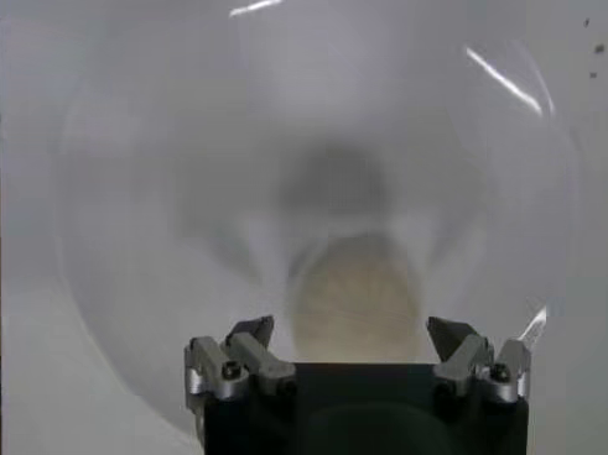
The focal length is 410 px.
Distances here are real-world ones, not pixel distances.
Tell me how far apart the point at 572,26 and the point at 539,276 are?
185 millimetres

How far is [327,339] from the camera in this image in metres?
0.271

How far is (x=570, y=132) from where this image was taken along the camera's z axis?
0.286 m

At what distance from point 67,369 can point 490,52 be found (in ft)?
1.112

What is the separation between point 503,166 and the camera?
0.910 feet

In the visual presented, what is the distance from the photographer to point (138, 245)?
261 millimetres

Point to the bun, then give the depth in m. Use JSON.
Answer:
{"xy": [357, 301], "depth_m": 0.273}

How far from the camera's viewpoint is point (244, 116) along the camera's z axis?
26.5 centimetres

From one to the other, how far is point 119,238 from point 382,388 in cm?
18.6

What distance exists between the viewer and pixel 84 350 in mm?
262

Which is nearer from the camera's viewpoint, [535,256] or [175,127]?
[175,127]

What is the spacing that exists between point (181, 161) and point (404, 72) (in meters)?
0.156

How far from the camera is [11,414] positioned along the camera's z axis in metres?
0.259

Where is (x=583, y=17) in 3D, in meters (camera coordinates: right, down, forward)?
(0.206, -0.154, 0.288)

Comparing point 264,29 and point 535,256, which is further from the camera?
point 535,256

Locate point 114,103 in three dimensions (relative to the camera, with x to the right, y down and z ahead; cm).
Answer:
(-10.9, -7.2, 24.6)

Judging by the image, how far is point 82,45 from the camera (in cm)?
26.8
